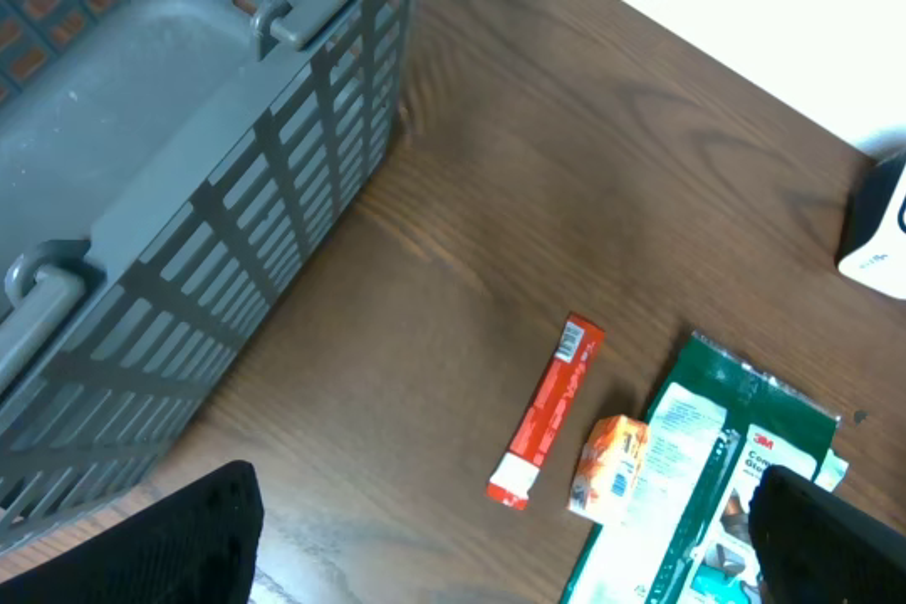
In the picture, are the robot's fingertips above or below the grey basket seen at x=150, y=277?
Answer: below
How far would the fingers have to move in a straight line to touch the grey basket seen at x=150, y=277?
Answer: 177 millimetres
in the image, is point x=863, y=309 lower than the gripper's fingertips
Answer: no
